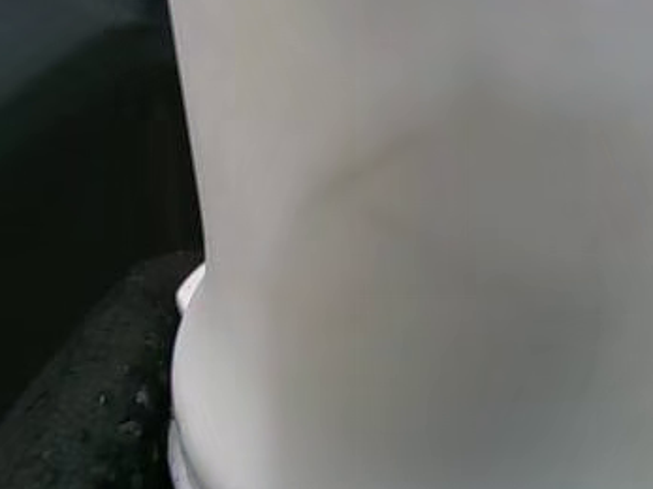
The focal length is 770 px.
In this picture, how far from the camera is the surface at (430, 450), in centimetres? 5.7 centimetres, roughly.
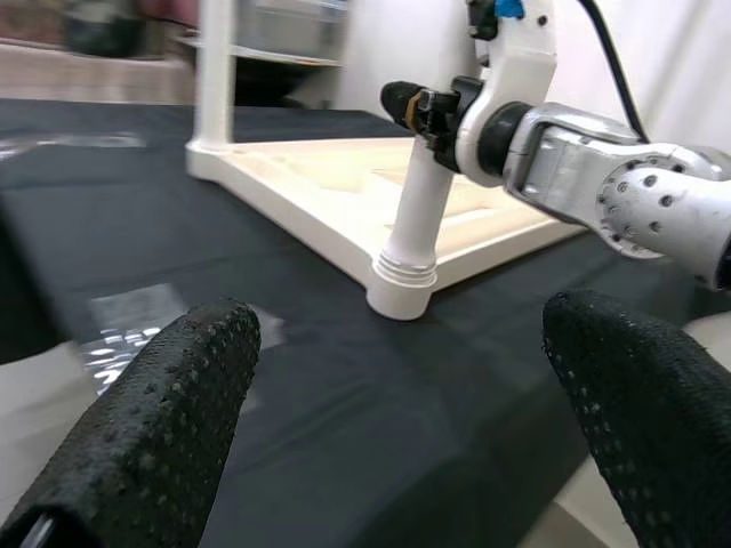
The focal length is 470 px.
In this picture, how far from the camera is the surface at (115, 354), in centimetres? 26.6 centimetres, roughly.
